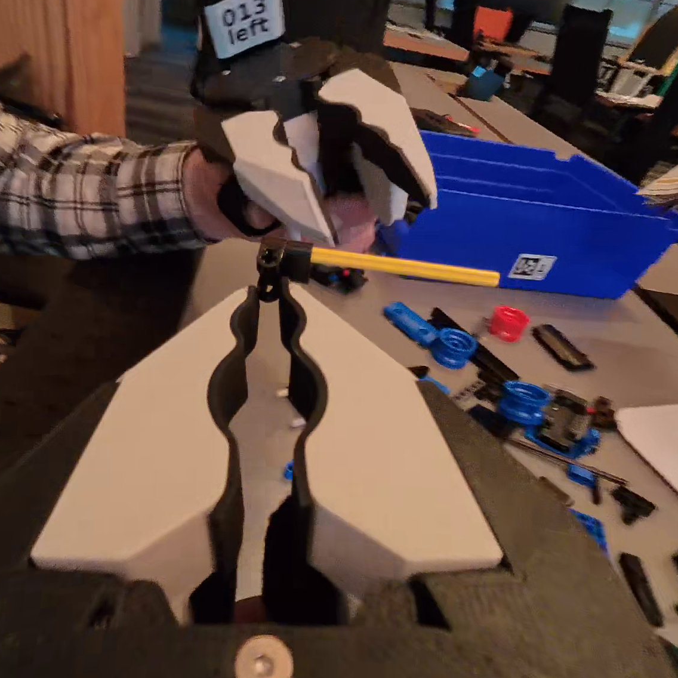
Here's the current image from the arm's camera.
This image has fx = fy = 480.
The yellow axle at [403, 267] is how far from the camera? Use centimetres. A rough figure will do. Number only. 15
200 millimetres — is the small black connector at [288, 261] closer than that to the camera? yes
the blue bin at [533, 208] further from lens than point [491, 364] yes
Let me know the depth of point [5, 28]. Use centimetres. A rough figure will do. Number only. 54
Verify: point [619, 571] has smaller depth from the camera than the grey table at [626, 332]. yes
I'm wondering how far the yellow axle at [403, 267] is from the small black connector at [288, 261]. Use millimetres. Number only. 35
